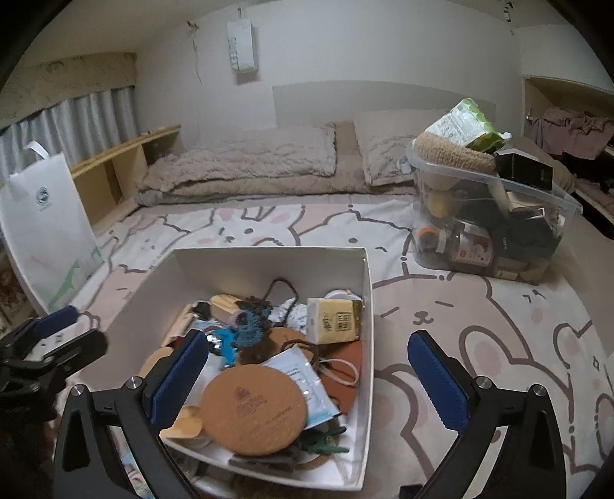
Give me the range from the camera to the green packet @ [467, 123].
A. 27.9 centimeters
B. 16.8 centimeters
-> A. 27.9 centimeters
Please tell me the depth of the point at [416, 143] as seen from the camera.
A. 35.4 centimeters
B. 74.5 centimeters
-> A. 35.4 centimeters
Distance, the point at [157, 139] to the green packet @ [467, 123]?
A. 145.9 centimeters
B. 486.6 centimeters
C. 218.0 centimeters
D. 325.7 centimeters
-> A. 145.9 centimeters
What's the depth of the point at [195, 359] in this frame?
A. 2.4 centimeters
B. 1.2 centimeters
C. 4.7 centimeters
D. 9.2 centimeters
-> D. 9.2 centimeters
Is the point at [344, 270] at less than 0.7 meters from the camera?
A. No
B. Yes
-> B. Yes
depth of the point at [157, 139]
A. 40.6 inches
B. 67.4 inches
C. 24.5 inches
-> A. 40.6 inches
